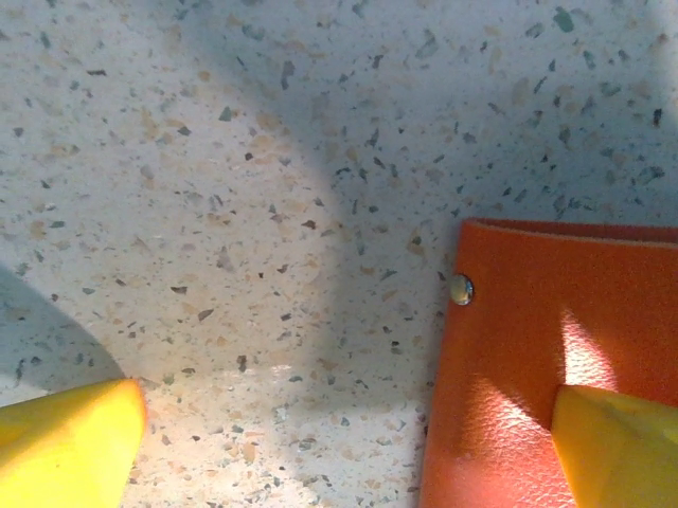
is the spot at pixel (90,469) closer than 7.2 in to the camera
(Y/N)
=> Y
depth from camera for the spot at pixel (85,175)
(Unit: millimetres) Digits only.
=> 80
